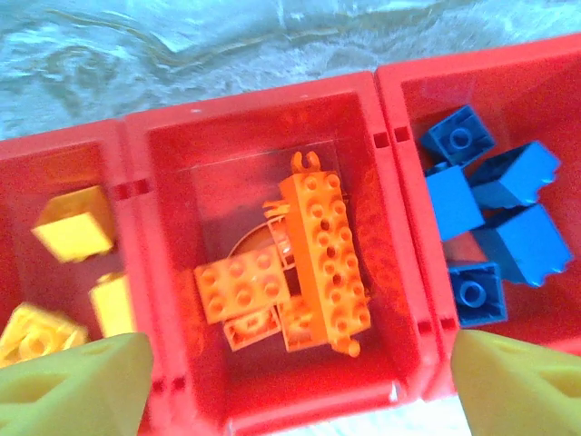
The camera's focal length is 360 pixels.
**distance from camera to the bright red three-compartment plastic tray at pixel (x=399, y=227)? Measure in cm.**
16.3 cm

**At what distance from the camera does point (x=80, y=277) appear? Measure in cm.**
23.0 cm

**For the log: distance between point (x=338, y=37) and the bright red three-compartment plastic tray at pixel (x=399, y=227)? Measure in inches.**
6.3 in

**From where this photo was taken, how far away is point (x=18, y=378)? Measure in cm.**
6.9 cm

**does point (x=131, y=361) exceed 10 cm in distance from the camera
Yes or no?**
no

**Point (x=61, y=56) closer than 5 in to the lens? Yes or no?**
no

